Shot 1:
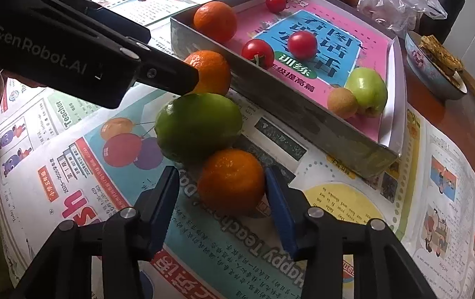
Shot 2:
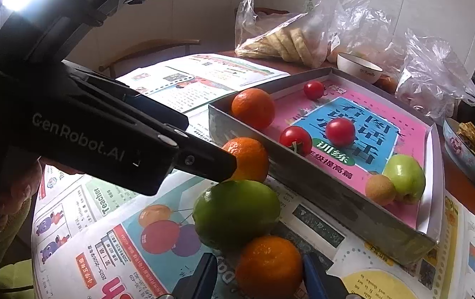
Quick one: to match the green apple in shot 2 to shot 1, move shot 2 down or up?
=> Up
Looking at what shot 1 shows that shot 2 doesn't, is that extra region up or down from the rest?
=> Down
